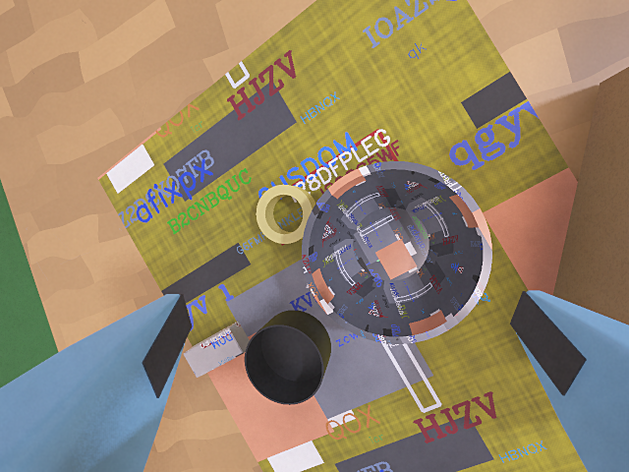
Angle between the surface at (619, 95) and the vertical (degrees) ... 0
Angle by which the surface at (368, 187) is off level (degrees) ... 66
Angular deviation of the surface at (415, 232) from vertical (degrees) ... 90
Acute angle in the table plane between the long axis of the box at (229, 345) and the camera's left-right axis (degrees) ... 32
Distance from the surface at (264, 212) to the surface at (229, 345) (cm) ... 12.2
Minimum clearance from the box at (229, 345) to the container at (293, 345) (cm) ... 1.0
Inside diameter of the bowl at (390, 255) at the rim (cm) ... 10.8
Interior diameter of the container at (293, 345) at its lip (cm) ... 6.3
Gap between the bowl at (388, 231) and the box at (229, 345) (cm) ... 10.2
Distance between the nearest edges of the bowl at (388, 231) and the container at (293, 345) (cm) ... 3.4
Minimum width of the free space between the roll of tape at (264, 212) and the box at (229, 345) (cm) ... 8.9
